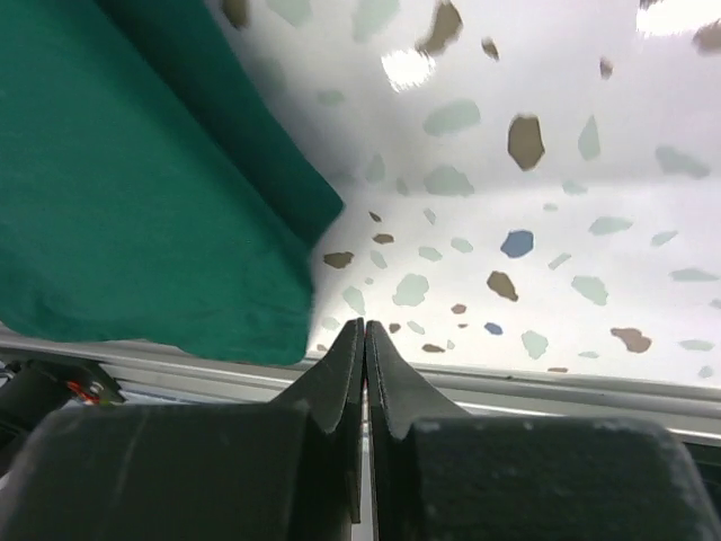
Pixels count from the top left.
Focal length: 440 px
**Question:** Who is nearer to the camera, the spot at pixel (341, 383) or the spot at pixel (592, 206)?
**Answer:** The spot at pixel (341, 383).

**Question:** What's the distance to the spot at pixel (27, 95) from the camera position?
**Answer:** 5.2 inches.

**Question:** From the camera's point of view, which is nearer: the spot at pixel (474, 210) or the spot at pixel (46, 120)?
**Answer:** The spot at pixel (46, 120).

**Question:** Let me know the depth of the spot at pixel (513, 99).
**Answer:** 5.8 inches.

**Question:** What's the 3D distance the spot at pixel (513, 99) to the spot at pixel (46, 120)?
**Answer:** 5.9 inches.

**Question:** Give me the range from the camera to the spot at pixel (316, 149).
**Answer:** 7.4 inches.

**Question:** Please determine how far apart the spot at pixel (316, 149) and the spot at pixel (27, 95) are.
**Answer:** 3.8 inches.

